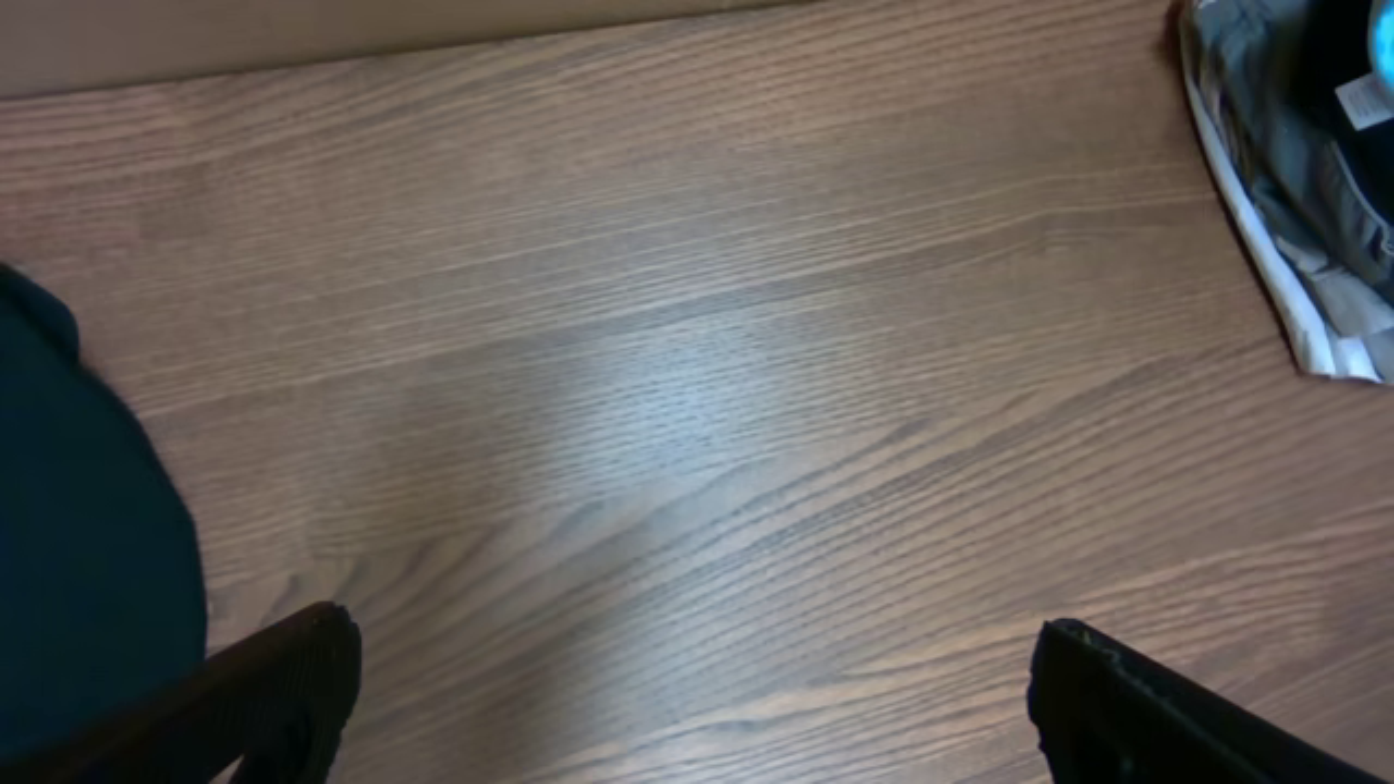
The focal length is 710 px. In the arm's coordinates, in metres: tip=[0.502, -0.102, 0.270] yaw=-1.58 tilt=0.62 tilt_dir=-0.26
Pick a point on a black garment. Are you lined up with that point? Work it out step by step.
Black garment: at (103, 617)
Where the gripper would land, going straight down: (601, 535)
Error right in the picture ≈ -0.221 m
Error up in the picture ≈ -0.037 m
Picture right, in the arm's axes = (cos(yaw), sin(yaw)) = (cos(-1.58), sin(-1.58)) = (-0.009, -1.000)
Picture up, in the arm's axes = (-sin(yaw), cos(yaw)) = (1.000, -0.009)
Move = error right × picture right + error up × picture up = -0.221 × (-0.009, -1.000) + (-0.037) × (1.000, -0.009) = (-0.035, 0.221) m
Target = tip + move = (0.502, -0.102) + (-0.035, 0.221) = (0.467, 0.119) m
Distance to move = √((-0.035)² + 0.221²) = 0.224 m
Lined up (within 0.02 m)? 0.224 ≥ 0.02, so no
